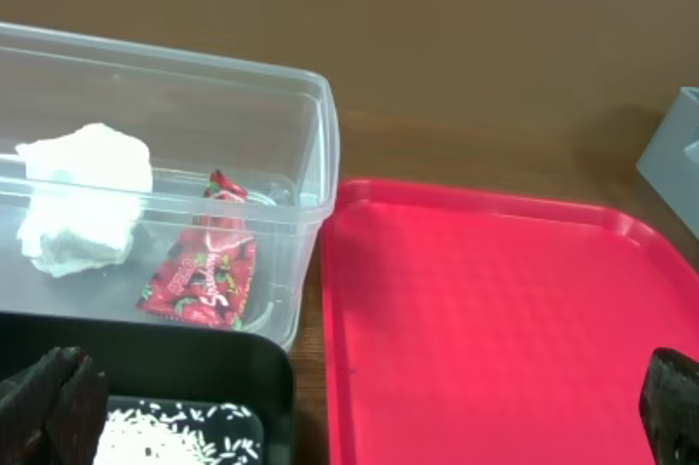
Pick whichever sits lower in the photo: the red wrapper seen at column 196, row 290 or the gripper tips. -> In the photo, the gripper tips appear lower than the red wrapper seen at column 196, row 290.
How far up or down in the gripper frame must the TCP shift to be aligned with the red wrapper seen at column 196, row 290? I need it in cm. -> It's 12.6 centimetres down.
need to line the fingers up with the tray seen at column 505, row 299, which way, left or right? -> Should be right.
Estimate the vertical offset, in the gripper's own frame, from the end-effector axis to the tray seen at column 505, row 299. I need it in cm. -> Move the gripper 17.6 centimetres down.
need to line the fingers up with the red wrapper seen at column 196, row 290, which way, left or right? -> Should be left.
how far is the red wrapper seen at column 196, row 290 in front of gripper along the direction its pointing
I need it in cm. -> 18.9 centimetres or so.
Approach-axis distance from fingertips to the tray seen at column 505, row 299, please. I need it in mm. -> Close to 245 millimetres.
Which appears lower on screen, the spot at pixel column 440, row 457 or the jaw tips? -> The spot at pixel column 440, row 457 is lower in the photo.
